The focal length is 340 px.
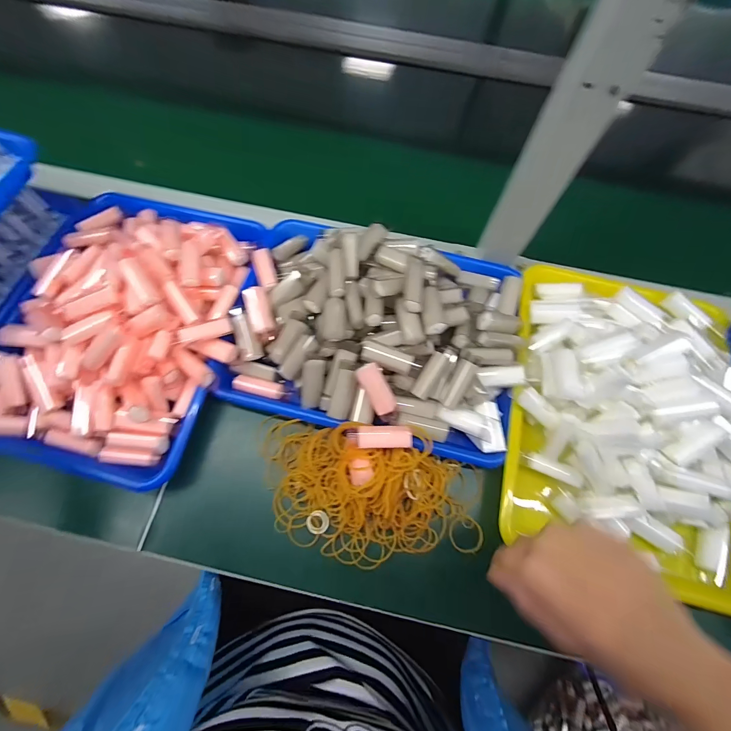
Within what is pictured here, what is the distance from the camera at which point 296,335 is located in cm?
36.3

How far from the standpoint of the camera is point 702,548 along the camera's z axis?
0.330 meters

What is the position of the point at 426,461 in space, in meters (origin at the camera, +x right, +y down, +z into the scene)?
(0.063, 0.100, 0.357)

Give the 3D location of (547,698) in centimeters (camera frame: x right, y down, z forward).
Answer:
(41.1, 75.3, 77.2)

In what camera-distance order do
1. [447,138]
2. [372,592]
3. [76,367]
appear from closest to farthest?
[76,367]
[372,592]
[447,138]

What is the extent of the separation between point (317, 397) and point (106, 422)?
0.207 meters

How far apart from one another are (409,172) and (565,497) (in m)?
1.102

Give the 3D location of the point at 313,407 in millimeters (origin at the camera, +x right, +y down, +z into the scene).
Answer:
(-55, 44, 362)

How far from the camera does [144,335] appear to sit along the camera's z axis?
356mm

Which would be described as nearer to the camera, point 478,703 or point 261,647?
point 478,703

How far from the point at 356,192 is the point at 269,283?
915 mm

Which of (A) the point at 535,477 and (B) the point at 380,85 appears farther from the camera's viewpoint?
(B) the point at 380,85

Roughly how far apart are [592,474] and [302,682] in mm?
333

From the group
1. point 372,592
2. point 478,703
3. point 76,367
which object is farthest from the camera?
point 372,592

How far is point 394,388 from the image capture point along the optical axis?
0.364 meters

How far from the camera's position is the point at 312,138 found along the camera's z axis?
1.096 meters

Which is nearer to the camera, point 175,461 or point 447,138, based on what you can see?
point 175,461

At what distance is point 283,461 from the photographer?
360 millimetres

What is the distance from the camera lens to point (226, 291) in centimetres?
38.2

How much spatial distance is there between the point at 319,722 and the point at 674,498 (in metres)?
0.357

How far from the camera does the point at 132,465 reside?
0.334m

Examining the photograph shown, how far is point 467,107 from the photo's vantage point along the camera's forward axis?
102.7 centimetres

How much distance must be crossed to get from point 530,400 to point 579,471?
0.270 ft
